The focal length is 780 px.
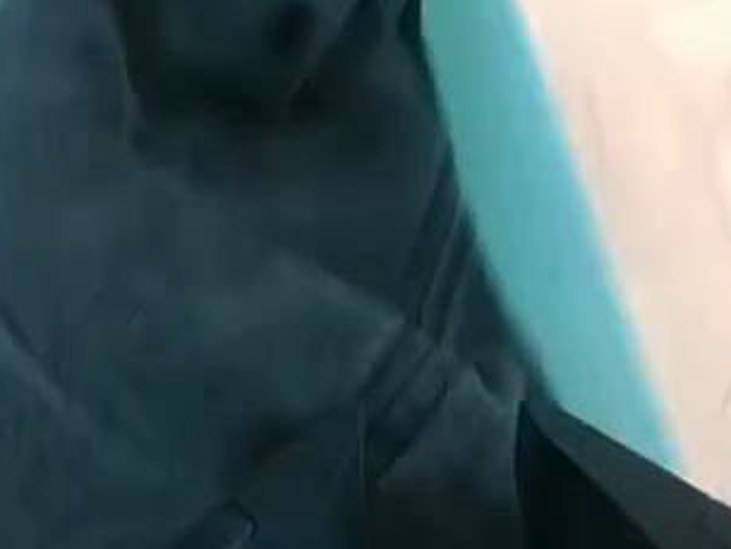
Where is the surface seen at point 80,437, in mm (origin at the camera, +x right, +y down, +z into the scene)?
(-48, 28, 131)

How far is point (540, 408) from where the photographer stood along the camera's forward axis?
0.099m

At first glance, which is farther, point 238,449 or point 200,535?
point 238,449

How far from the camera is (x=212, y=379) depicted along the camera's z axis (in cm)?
13.0

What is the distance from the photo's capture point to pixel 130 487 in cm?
12.9

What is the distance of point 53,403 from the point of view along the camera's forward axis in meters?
0.131

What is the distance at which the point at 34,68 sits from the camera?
14.7 cm

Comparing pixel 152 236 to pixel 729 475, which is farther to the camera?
pixel 729 475

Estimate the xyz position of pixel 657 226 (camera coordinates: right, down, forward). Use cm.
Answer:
(7.5, -1.2, 19.9)

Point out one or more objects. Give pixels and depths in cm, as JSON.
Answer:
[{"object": "hat", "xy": [70, 296], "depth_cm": 13.4}]

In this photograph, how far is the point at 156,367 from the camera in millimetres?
131

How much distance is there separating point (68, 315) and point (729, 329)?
146mm

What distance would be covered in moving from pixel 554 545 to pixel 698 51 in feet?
0.619

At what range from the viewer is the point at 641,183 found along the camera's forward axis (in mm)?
206

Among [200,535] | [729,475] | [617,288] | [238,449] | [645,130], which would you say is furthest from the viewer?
[645,130]

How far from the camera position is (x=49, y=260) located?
0.136m

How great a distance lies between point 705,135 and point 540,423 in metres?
0.150

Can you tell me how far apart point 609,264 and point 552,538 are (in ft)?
0.382
